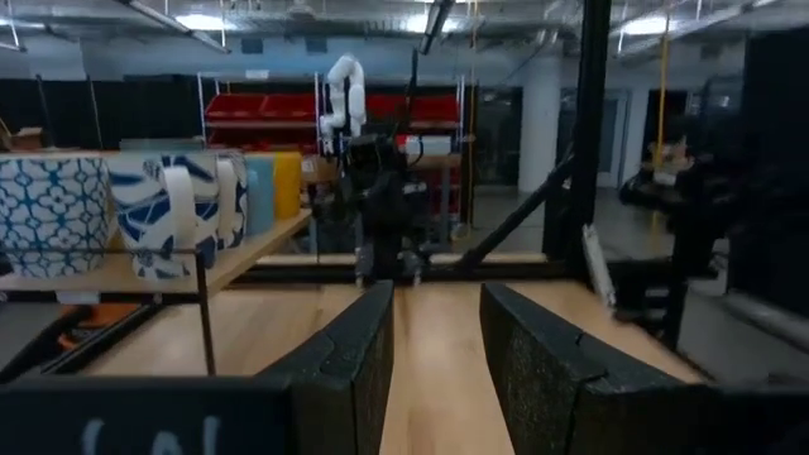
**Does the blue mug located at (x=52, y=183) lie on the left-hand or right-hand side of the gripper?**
Left.

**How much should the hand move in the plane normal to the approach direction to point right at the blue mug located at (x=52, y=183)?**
Left 30.5 cm, down 2.2 cm.

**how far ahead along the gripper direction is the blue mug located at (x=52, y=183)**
23.1 cm.

